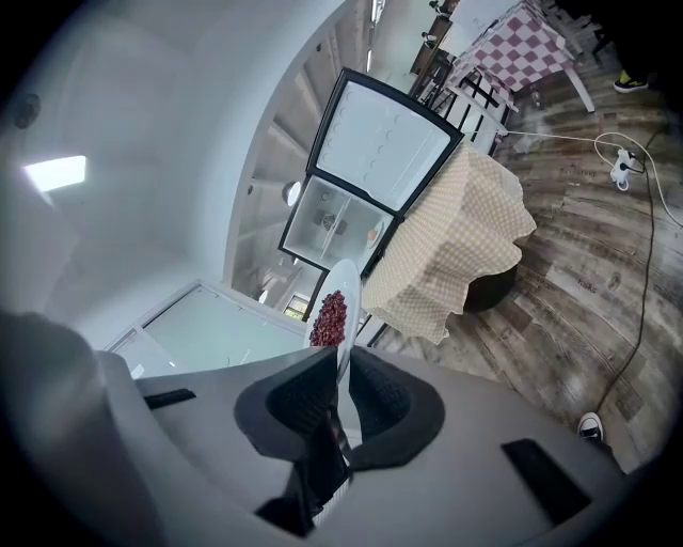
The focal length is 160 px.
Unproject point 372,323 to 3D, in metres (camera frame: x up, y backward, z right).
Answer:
(-0.621, -1.830, 0.346)

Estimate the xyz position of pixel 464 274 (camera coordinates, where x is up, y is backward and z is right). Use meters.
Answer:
(-0.011, -0.439, 0.382)

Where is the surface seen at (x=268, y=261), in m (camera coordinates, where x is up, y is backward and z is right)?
(0.306, -5.076, -2.499)

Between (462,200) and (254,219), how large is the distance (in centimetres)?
451.6

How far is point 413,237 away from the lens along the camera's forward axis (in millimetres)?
547

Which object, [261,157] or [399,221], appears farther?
[261,157]

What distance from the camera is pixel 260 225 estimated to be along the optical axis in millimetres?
4230

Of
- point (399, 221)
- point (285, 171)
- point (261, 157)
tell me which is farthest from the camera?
point (285, 171)

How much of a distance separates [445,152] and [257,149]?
176.6 cm

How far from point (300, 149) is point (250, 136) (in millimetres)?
3879

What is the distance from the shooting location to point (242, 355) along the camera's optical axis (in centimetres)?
129.8

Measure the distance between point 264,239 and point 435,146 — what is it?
4901 millimetres

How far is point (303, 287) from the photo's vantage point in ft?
16.971

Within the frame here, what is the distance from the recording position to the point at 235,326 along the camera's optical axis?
59.15 inches

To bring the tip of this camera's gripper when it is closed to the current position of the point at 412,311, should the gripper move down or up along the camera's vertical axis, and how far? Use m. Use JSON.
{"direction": "down", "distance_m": 0.094}

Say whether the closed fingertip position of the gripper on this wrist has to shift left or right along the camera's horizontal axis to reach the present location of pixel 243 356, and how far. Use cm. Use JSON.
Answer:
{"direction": "left", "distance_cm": 94.5}

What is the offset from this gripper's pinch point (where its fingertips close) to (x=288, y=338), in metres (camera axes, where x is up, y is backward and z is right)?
(-0.722, -1.607, -0.620)

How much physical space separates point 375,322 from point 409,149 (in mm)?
1713

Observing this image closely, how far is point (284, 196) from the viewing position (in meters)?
2.883

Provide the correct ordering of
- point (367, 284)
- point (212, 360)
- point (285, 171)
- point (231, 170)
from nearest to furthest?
point (367, 284), point (212, 360), point (231, 170), point (285, 171)

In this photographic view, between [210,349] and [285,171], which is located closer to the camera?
[210,349]

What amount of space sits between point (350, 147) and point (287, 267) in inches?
197.17

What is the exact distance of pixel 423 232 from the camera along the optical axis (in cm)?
49.3

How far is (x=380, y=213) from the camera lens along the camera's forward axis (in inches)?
29.84

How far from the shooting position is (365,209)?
0.886m

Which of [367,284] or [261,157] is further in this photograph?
[261,157]

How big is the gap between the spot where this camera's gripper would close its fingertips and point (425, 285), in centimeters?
42.9
